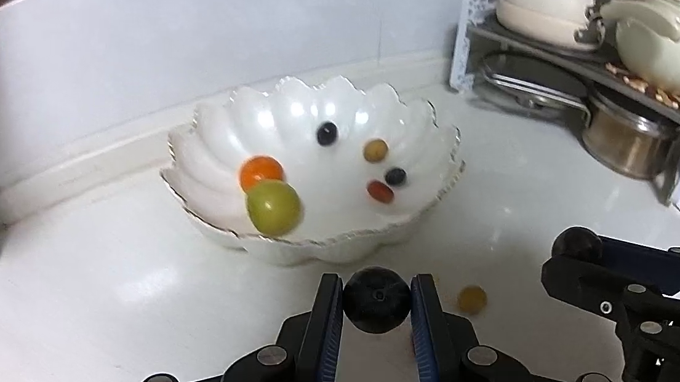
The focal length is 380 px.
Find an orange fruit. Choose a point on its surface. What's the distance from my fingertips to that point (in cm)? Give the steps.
Where the fingertips would meet: at (375, 286), depth ≈ 13.1 cm
Orange fruit: at (260, 170), depth ≈ 35.1 cm
Ahead = object depth - fingertip depth = 35.1 - 13.1 = 22.0 cm
Right of the fingertips ≈ -11.0 cm
Down from the fingertips ≈ -5.1 cm
Distance = sqrt(ahead^2 + right^2 + down^2) = sqrt(22.0^2 + (-11.0)^2 + (-5.1)^2) = 25.1 cm
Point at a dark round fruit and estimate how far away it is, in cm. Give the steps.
Position in the image: (376, 307)
Edges: (351, 275), (400, 324)
Span in pixels = sqrt((400 - 351)^2 + (324 - 275)^2) = 69 px
Physical span ≈ 2.3 cm
Depth = focal length * physical span / span in pixels = 380 * 2.3 / 69 = 12.7 cm
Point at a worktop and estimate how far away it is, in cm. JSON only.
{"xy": [72, 325], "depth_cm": 23.2}
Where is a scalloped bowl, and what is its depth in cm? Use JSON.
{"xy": [207, 133], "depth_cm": 38.3}
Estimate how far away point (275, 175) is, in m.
0.358
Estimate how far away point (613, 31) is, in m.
0.471
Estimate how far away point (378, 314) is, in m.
0.115
